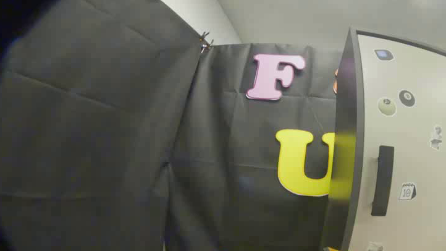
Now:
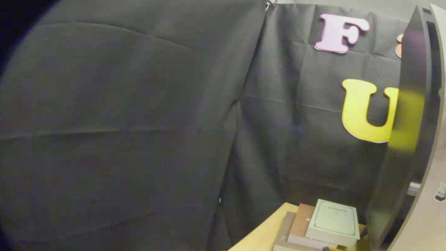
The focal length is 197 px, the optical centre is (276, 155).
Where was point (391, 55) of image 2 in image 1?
[329, 94]
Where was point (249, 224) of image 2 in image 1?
out of view
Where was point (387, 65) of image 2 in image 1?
[324, 107]
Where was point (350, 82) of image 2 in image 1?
[284, 133]
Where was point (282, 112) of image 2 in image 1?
[214, 172]
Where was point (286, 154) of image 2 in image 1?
[223, 217]
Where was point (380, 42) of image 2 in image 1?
[316, 80]
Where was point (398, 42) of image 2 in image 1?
[335, 77]
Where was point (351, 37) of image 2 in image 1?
[285, 79]
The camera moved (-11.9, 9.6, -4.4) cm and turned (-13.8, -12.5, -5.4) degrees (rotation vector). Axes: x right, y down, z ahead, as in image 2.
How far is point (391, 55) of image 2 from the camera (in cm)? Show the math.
In image 1: (329, 94)
Lens distortion: too large to triangulate
Depth by eye ≈ 81.5 cm
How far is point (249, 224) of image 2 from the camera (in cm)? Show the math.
In image 1: out of view, so can't triangulate
Depth by eye ≈ 104.7 cm
